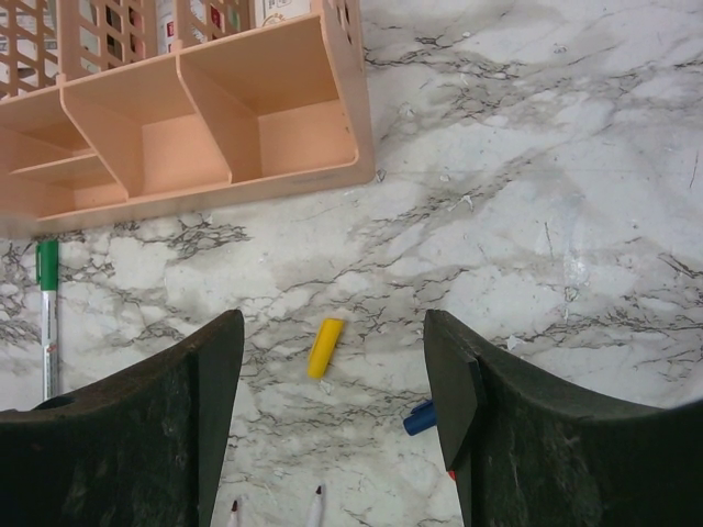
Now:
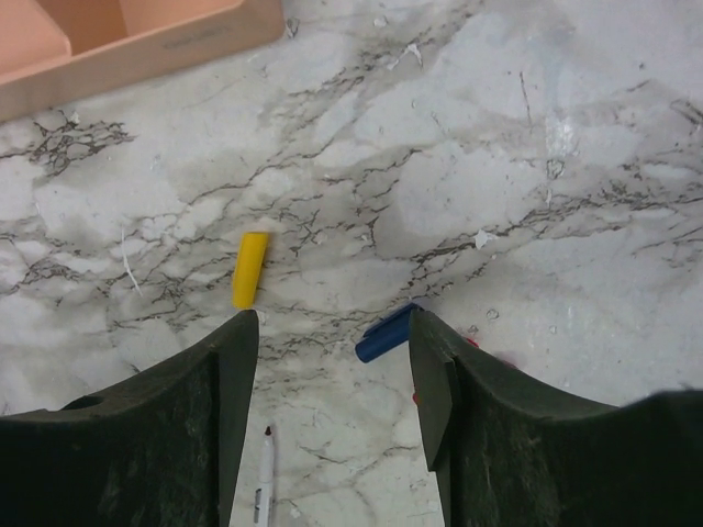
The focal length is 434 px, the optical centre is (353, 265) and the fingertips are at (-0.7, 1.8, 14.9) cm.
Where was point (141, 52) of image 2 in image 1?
[276, 184]
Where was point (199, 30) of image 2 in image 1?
[321, 175]
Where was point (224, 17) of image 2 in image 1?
[341, 169]
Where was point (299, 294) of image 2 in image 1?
[361, 372]
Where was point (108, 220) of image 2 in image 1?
[217, 296]
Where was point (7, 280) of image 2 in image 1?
[125, 335]
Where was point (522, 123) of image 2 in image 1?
[546, 258]
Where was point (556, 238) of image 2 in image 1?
[572, 348]
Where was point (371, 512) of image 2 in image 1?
out of view
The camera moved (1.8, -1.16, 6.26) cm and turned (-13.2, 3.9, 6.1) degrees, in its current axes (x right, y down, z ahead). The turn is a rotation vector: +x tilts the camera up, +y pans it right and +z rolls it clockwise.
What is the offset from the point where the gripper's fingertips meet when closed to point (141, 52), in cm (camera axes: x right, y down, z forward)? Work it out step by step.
Same point in image 1: (276, 184)
Lens distortion: small
Corrected for the turn = (276, 184) rotated by (13.2, -3.9, -6.1) degrees = (224, 83)
Shift in x = 224 − 141 = 83 px
Pixels from centre = 224 − 353 = -129 px
Depth = (focal length × move right − pixels from centre × move ahead) / shift = (434 × 1.8 − (-129) × 6.26) / 83 = (781.2 − (-807.54)) / 83 = 1588.74 / 83 = 19.1 cm
Right of the camera ≈ -9.5 cm
Down from the camera ≈ -9.6 cm
Offset = (right, down, depth) − fingertips = (-9.5, -9.6, 19.1) − (-0.7, 1.8, 14.9) = (-8.8, -11.4, 4.2) cm
Between the fingers? no
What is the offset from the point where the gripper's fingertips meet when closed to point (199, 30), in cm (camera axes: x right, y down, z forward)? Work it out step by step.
Same point in image 1: (321, 175)
Lens distortion: small
Corrected for the turn = (321, 175) rotated by (13.2, -3.9, -6.1) degrees = (271, 68)
Shift in x = 271 − 199 = 72 px
Pixels from centre = 271 − 353 = -82 px
Depth = (focal length × move right − pixels from centre × move ahead) / shift = (434 × 1.8 − (-82) × 6.26) / 72 = (781.2 − (-513.32)) / 72 = 1294.52 / 72 = 18.0 cm
Right of the camera = (x − centre x) × depth / focal length = (199 − 353) × 18.0 / 434 = -6.4 cm
Down from the camera = (y − centre y) × depth / focal length = (30 − 265) × 18.0 / 434 = -9.7 cm
Offset = (right, down, depth) − fingertips = (-6.4, -9.7, 18.0) − (-0.7, 1.8, 14.9) = (-5.7, -11.5, 3.1) cm
Between the fingers? no
